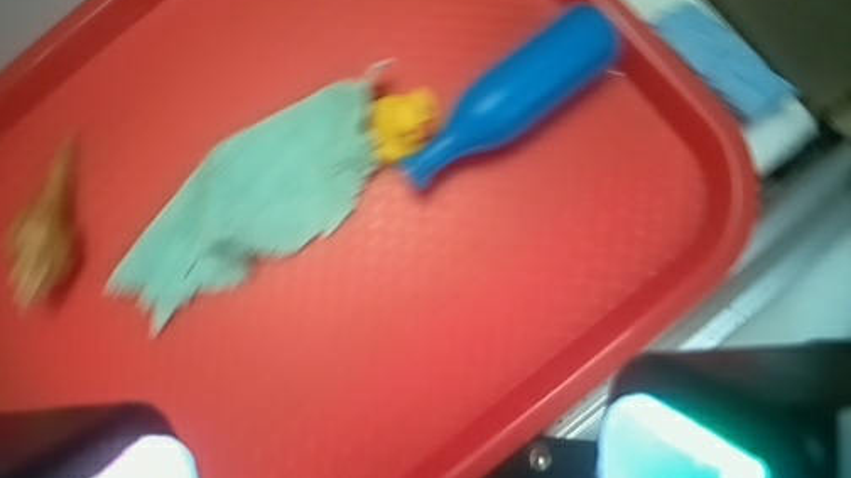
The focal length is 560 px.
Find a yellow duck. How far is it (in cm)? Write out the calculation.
Pixel: (404, 117)
Opposite edges: (373, 133), (437, 119)
Apparent span = √((437 - 373)² + (133 - 119)²) = 66 px
Physical span ≈ 3.1 cm
Depth = focal length × physical span / apparent span = 560 × 3.1 / 66 = 26.3 cm
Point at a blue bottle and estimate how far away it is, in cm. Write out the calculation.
Pixel: (573, 49)
Opposite edges: (409, 178), (608, 24)
Apparent span = √((608 - 409)² + (178 - 24)²) = 252 px
Physical span ≈ 11.4 cm
Depth = focal length × physical span / apparent span = 560 × 11.4 / 252 = 25.3 cm
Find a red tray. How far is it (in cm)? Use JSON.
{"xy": [340, 392], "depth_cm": 25.6}
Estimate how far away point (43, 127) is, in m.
0.289
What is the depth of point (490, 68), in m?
0.253
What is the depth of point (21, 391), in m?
0.269
